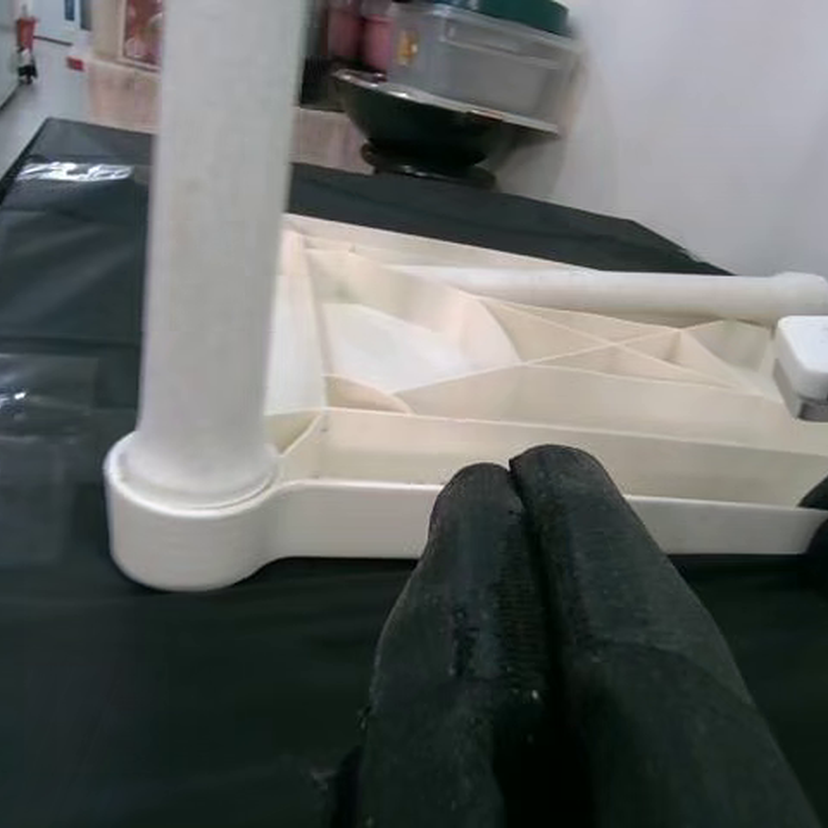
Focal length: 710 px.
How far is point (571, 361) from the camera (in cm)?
39.1
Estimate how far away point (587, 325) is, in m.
0.454
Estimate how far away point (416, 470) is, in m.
0.280
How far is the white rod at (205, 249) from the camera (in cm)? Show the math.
Physical size ≈ 3.3 cm
Opposite edges: (150, 246), (277, 255)
Size in the image = √((277 - 150)² + (255 - 246)²) = 127 px
Distance = focal length × physical size / size in the image = 710 × 3.3 / 127 = 18.4 cm
